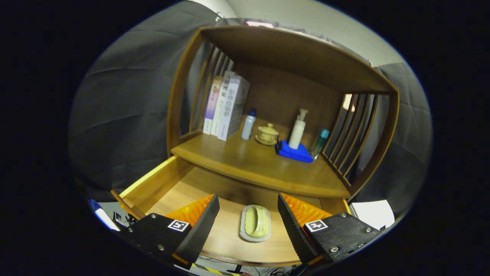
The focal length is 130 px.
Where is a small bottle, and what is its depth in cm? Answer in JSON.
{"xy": [248, 124], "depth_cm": 44.7}
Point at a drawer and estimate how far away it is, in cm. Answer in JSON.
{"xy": [179, 183], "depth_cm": 31.4}
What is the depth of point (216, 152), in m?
0.339
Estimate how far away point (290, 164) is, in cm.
37.0
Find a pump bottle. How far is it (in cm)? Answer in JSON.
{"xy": [298, 130], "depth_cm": 46.3}
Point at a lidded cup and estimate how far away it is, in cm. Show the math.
Position in the image: (267, 134)
Endpoints: (257, 130), (278, 137)
Size in the image = sqrt((278 - 257)**2 + (137 - 130)**2) = 22 px
Real size ~ 8.3 cm
Depth = focal length * real size / size in the image = 130 * 8.3 / 22 = 49.0 cm
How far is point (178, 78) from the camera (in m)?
0.206
